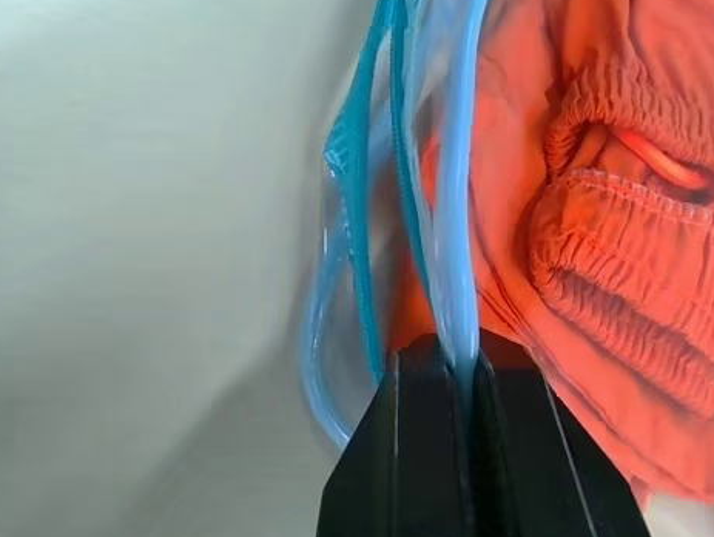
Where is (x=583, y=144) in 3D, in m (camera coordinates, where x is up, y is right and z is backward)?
(0.028, 0.051, -0.135)

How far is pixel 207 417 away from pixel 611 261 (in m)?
0.09

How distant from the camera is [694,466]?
0.14m

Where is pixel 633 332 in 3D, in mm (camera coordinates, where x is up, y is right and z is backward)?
(-14, 60, -128)

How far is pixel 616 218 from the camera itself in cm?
12.4

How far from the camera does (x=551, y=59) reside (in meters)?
0.14

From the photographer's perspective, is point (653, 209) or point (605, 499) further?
point (653, 209)

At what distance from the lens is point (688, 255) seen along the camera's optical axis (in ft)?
0.41

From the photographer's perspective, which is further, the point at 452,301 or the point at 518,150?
the point at 518,150

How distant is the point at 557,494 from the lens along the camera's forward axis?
0.06m

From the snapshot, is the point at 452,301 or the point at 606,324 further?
the point at 606,324

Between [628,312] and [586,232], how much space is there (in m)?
0.02

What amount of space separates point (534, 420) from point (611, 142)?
90 mm

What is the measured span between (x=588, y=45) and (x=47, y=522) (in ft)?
0.50

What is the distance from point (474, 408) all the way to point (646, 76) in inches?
4.03

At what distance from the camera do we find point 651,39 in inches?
5.56

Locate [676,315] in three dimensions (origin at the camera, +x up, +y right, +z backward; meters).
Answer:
(-0.010, 0.069, -0.126)

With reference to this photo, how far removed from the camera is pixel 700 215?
0.427 ft

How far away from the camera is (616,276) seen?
123mm

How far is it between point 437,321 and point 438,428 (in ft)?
0.06

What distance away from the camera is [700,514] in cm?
14.6
